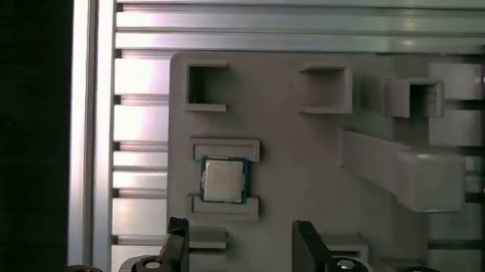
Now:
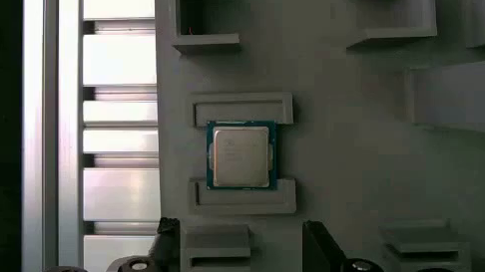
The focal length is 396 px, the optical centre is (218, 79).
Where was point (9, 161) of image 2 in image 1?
[12, 163]
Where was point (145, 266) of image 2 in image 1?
on the gripper
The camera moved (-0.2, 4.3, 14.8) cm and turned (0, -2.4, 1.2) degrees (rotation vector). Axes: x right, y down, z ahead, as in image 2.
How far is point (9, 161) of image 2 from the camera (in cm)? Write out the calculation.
In image 1: (12, 163)
Lens distortion: small
Without the rotation = (12, 163) rotated by (0, 2.4, -1.2) degrees = (34, 165)
Shift in x = 34 - 9 = 25 px
Pixels from centre = 34 - 218 = -184 px
Depth = (focal length × move right - pixels from centre × move ahead) / shift = (396 × (-0.2) - (-184) × 14.8) / 25 = (-79.2 - (-2723.2)) / 25 = 2644 / 25 = 105.8 cm
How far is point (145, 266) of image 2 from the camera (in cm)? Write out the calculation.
In image 1: it moves with the camera, so can't triangulate
Estimated depth ≈ 10.0 cm
